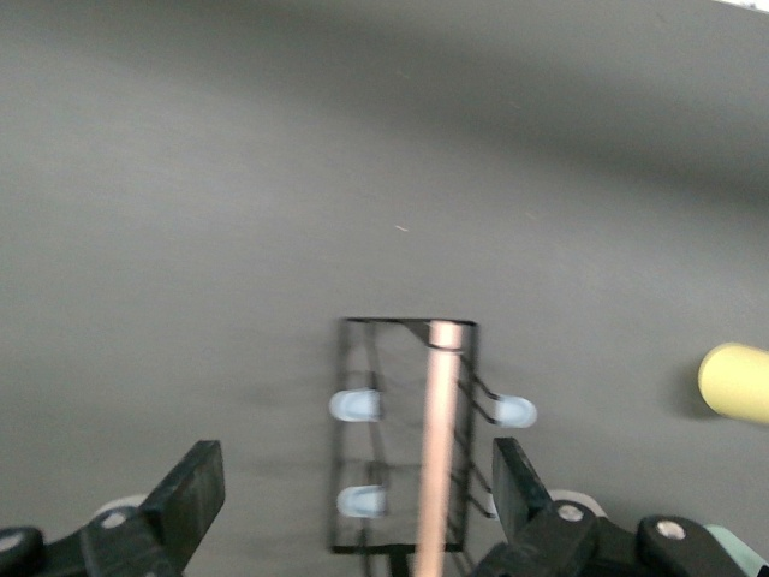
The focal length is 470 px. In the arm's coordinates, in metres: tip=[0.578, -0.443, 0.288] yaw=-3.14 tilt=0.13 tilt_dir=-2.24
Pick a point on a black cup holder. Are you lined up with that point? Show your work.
Black cup holder: at (409, 446)
Where the gripper would land: (354, 362)
Offset right in the image ≈ 0.053 m
Offset up in the image ≈ -0.085 m
Image right, in the arm's axes = (cos(yaw), sin(yaw)) = (cos(-3.14), sin(-3.14)) = (-1.000, -0.002)
Image up, in the arm's axes = (-sin(yaw), cos(yaw)) = (0.002, -1.000)
Move = offset right × image right + offset up × image up = 0.053 × (-1.000, -0.002) + (-0.085) × (0.002, -1.000) = (-0.053, 0.085) m
New position = tip + move = (0.578, -0.443) + (-0.053, 0.085) = (0.525, -0.358) m
Distance to move = √((-0.053)² + 0.085²) = 0.100 m
Lined up (within 0.02 m)? 0.100 ≥ 0.02, so no
